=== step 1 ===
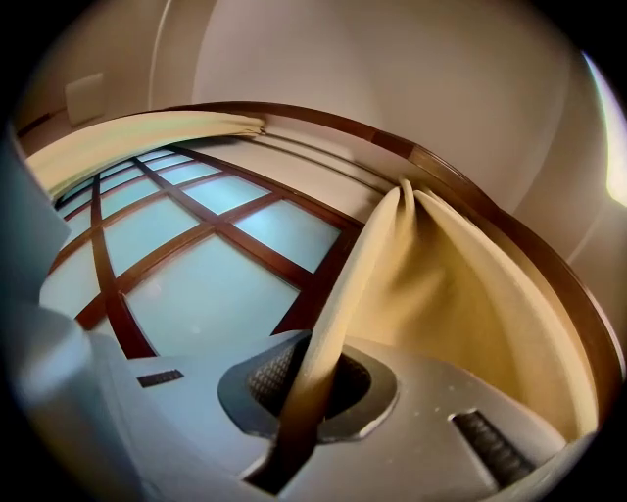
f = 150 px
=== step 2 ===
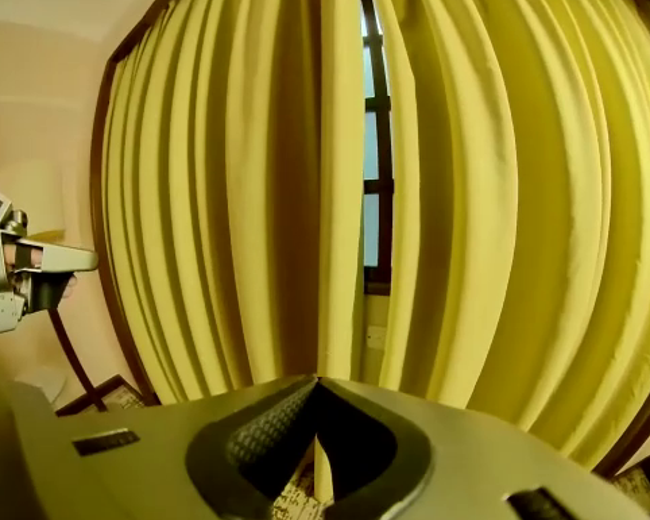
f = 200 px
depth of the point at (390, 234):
581 mm
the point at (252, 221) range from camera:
431 mm
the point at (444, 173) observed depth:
376 mm
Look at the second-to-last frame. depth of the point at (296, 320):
210 mm
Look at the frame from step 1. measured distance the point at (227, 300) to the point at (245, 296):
28 mm
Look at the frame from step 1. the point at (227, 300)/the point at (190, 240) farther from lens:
the point at (190, 240)
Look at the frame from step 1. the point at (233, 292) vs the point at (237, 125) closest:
the point at (233, 292)
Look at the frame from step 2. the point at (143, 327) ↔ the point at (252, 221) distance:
833 mm
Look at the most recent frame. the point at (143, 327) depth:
714 mm
